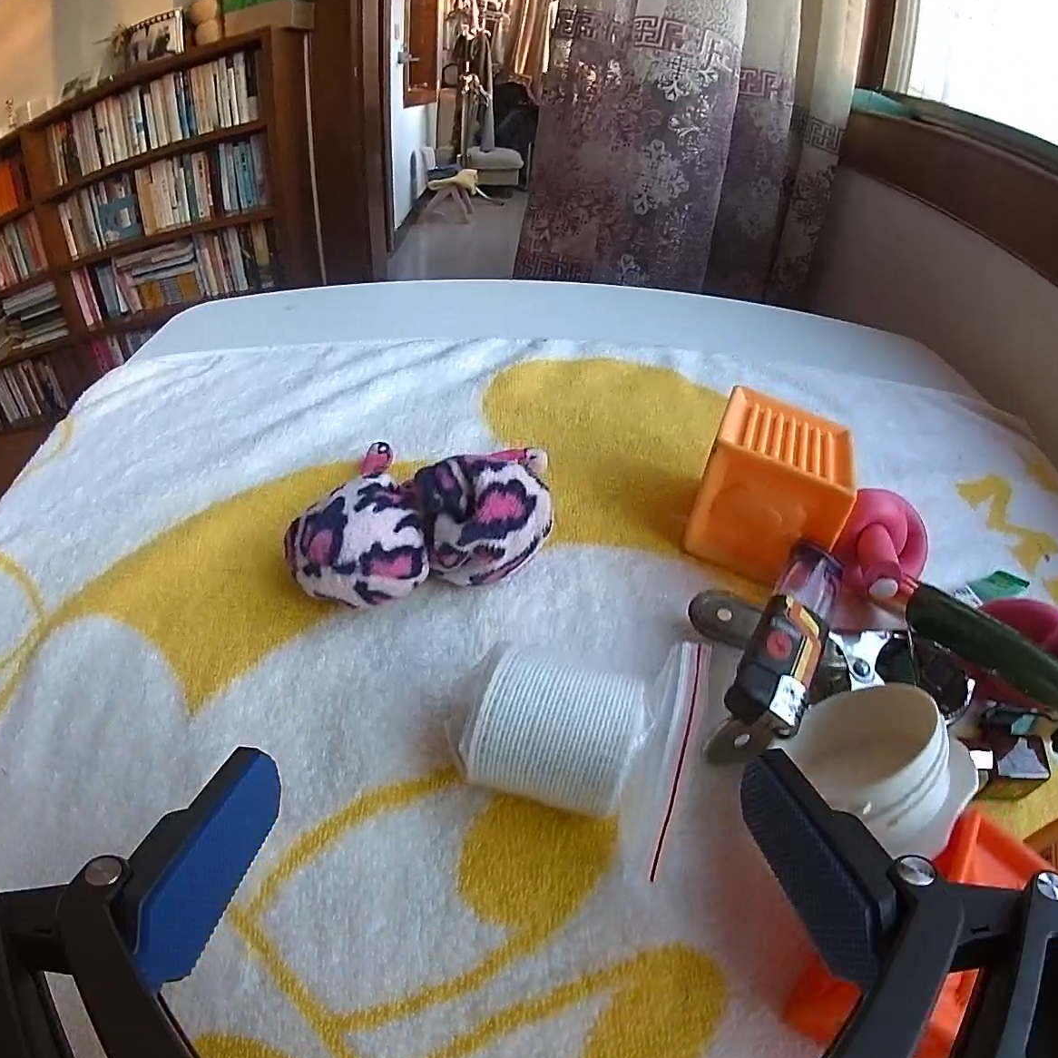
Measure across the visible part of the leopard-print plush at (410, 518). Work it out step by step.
True span ≈ 8.6 cm
Endpoints: (283, 542), (549, 493)
Apparent span = sqrt((549 - 283)^2 + (542 - 493)^2) = 270 px
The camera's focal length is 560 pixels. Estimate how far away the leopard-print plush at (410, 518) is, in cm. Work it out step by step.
Depth = focal length * true span / apparent span = 560 * 8.6 / 270 = 17.8 cm
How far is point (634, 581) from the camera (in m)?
0.198
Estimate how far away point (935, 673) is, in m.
0.152
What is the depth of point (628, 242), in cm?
58.5
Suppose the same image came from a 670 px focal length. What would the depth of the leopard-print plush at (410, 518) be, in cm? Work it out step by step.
Depth = focal length * true span / apparent span = 670 * 8.6 / 270 = 21.3 cm
